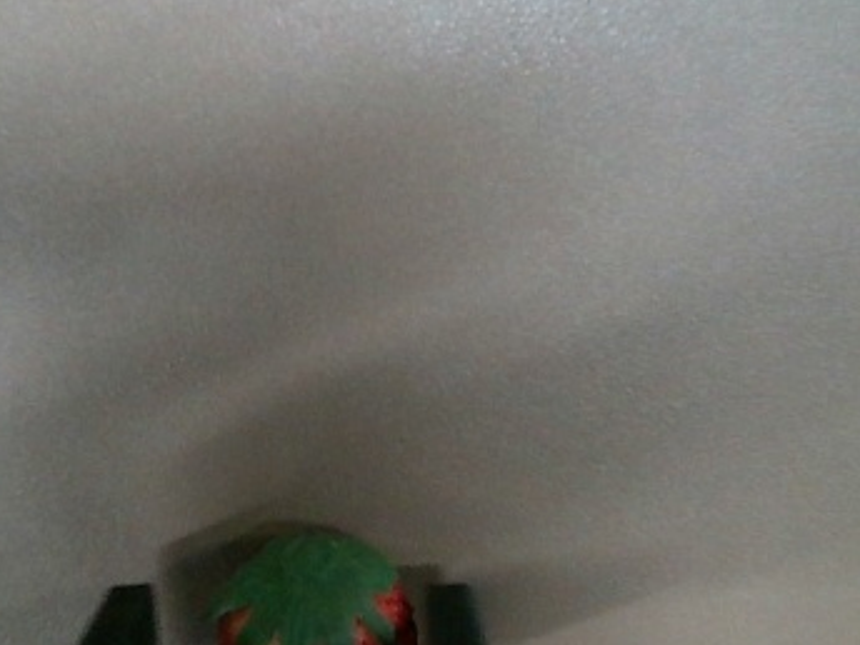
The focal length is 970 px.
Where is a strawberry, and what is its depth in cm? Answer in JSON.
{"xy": [316, 618], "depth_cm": 14.4}
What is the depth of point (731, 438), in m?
0.156
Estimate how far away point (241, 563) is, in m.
0.161
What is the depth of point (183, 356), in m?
0.152
